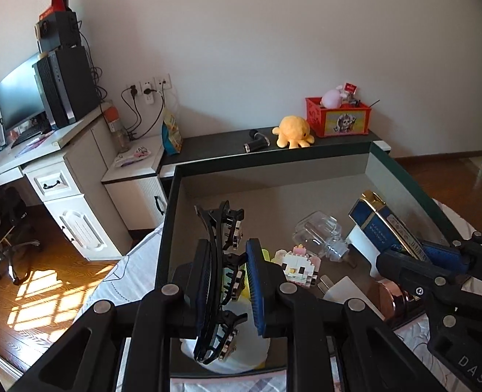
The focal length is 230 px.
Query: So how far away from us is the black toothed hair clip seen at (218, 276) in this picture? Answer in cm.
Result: 10.5 cm.
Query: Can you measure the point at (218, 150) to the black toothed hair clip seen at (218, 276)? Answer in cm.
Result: 101.4 cm.
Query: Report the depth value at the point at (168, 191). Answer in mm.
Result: 1026 mm.
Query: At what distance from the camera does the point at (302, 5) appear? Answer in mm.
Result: 835 mm.
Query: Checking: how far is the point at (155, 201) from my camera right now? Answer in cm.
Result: 102.2 cm.
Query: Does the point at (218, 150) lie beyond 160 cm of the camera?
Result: No.
